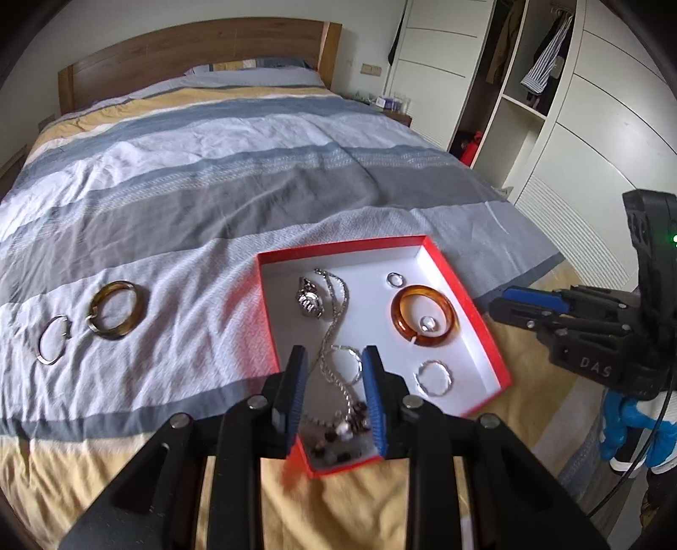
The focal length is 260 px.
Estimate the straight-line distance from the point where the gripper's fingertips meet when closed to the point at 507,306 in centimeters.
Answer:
12.6

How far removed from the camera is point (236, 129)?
1.839ft

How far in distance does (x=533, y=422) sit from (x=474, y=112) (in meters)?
1.673

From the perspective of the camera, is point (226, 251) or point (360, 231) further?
point (360, 231)

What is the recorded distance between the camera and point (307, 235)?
0.309 m

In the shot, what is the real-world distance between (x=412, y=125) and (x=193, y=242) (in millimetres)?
1765

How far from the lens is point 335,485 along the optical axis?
0.159m

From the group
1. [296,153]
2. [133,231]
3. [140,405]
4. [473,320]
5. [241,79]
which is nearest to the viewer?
[140,405]

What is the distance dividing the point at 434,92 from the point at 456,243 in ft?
4.905

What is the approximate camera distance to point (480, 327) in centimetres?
24.0

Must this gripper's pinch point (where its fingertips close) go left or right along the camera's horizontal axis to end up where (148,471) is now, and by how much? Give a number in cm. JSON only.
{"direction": "left", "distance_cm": 5.1}

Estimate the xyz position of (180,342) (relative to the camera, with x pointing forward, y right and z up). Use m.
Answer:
(0.210, -0.146, -0.054)

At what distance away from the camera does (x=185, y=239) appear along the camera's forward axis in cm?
28.8

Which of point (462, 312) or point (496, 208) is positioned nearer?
point (462, 312)

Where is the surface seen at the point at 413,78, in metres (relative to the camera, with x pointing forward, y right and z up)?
(1.315, 0.542, 1.429)

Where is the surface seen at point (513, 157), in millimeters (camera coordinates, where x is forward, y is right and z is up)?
(1311, 1221, 873)

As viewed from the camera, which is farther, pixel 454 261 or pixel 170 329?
pixel 454 261

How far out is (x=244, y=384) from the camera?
0.643ft

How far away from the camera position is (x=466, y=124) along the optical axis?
1.228 m

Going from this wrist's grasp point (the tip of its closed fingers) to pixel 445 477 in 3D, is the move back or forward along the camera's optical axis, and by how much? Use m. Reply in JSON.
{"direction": "back", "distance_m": 0.085}

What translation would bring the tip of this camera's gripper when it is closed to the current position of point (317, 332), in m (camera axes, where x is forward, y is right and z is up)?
(0.115, -0.017, -0.011)

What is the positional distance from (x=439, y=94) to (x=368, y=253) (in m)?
1.570

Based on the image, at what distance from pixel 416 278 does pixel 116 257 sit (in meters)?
0.389

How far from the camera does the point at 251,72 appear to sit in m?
0.976

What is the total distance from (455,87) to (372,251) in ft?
4.945

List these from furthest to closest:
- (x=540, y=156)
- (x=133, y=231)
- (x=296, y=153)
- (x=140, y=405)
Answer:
(x=540, y=156), (x=296, y=153), (x=133, y=231), (x=140, y=405)

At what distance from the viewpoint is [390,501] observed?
0.153 meters
